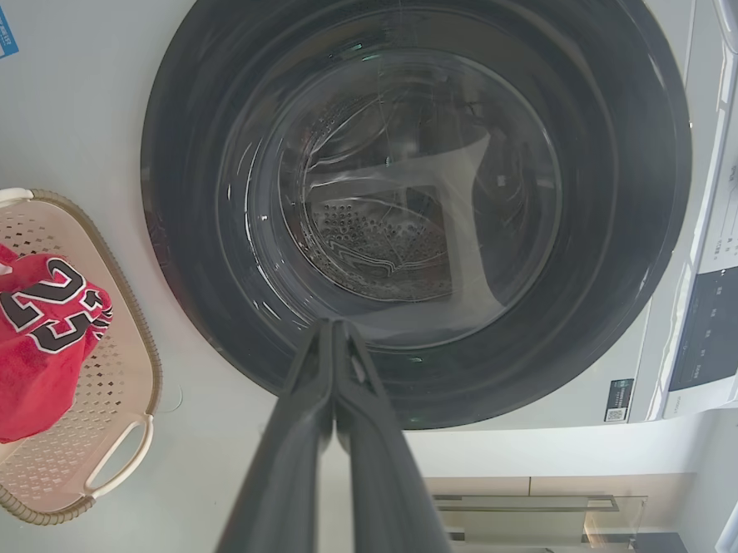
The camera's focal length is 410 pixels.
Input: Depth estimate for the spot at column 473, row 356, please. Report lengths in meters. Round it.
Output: The camera is 0.39 meters from the spot at column 473, row 356.
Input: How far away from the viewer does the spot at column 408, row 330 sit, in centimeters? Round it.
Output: It's 41 centimeters away.
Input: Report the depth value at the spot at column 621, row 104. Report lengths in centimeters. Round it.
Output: Looks like 29 centimeters.
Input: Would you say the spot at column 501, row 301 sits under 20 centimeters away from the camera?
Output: no
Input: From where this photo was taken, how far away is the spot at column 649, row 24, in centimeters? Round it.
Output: Somewhere near 25 centimeters.
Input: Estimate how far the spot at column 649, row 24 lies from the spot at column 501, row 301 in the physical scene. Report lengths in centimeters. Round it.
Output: That's roughly 23 centimeters.
